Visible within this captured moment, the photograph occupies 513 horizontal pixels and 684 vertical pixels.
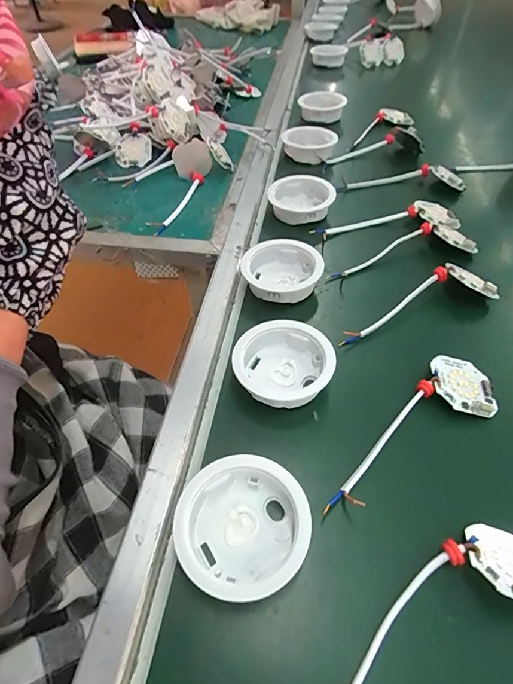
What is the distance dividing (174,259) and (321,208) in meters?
0.17

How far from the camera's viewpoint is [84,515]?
1.099 feet

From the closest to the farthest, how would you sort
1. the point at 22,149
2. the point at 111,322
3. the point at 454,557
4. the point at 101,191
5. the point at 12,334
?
the point at 454,557 < the point at 12,334 < the point at 22,149 < the point at 101,191 < the point at 111,322

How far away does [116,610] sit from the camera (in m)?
0.20

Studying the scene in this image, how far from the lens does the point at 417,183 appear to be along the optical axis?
0.53 metres

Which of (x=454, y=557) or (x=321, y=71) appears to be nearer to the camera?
(x=454, y=557)

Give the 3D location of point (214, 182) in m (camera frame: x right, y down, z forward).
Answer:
(-0.054, -0.207, 0.528)

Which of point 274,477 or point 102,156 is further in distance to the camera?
point 102,156

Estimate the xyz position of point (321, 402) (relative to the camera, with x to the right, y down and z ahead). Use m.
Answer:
(0.047, 0.043, 0.294)

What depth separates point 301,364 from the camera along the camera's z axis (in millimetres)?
315

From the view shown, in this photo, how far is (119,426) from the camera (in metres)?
0.39

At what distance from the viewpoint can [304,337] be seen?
12.33 inches

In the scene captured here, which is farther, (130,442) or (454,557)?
(130,442)

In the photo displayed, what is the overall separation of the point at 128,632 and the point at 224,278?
0.27m

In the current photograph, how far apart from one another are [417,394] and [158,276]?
322 mm

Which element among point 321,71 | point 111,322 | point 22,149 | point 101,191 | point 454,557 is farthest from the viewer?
point 111,322

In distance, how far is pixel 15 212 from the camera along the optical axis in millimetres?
255

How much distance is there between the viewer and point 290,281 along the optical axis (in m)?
0.38

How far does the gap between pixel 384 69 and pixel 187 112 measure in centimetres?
50.5

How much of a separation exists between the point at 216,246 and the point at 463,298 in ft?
0.81

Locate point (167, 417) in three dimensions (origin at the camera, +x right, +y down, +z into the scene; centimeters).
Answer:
(-6.1, 5.1, 27.7)

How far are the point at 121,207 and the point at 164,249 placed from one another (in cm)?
10.5

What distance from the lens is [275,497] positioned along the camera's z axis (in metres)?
0.25
